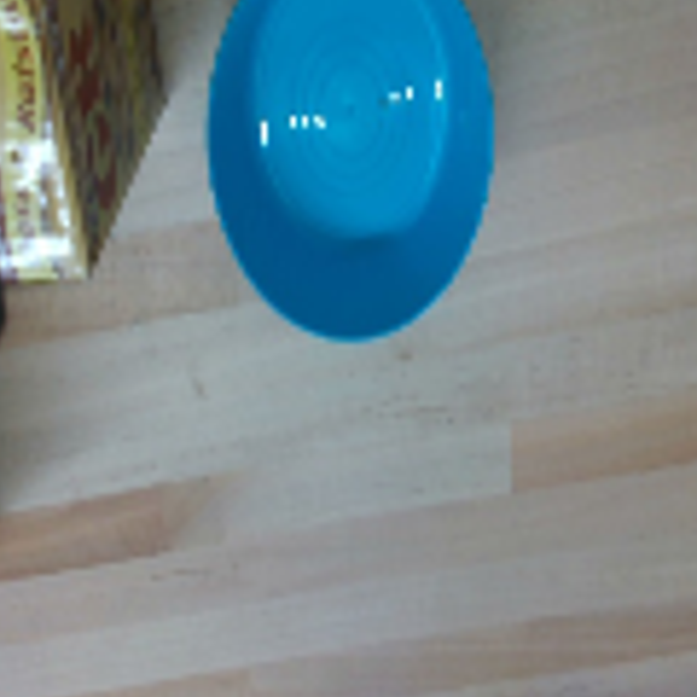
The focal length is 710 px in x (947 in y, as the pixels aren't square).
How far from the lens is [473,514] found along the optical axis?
1.263 ft

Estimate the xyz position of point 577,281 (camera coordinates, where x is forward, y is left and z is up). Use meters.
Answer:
(0.342, -0.109, 0.024)

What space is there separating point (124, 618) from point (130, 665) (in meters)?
0.03

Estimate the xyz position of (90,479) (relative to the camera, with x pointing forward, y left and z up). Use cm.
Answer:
(38.1, 13.6, -5.2)

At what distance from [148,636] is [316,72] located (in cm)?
25.4

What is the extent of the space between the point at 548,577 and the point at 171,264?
0.782ft

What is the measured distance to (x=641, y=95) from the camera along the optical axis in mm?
312

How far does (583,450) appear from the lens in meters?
0.37

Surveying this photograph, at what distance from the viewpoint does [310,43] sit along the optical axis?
0.33m

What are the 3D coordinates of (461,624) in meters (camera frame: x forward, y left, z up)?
(0.411, -0.065, -0.118)

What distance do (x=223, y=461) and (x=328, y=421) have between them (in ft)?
0.19

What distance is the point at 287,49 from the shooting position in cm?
32.5

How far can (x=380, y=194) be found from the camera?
33.9 cm

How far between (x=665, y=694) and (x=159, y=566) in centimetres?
29.9

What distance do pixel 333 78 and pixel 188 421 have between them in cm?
14.8

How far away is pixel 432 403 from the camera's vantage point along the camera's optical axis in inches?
14.30

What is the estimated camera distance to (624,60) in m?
0.31

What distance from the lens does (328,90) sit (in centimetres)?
33.0
